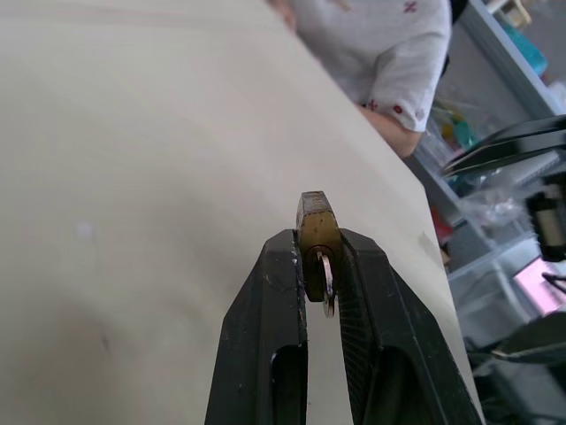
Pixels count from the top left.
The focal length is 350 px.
What's the 3D distance the white sleeve at pixel <389, 54> to the surface at <399, 142>? A rough figure will do. Use a full sentence.
The 3D distance between the white sleeve at pixel <389, 54> and the surface at <399, 142> comes to 183 mm.
What's the z-distance of the white sleeve at pixel <389, 54> from the camera? A rough figure will do. Use a full sentence.
From the lens, the white sleeve at pixel <389, 54> is about 712 mm away.
Is distance camera to the brass padlock at pixel <317, 235> smaller than 200 mm?
Yes
what depth is the surface at <76, 245> at
A rough figure will do. Use a full sentence.
In this image, the depth of the surface at <76, 245> is roughly 108 mm.
How far would I have to move to get from the surface at <87, 291> to the brass padlock at pixel <317, 235> in a straight line? A rough figure will do. Use a full sentence.
The vector from the surface at <87, 291> to the brass padlock at pixel <317, 235> has a length of 70 mm.
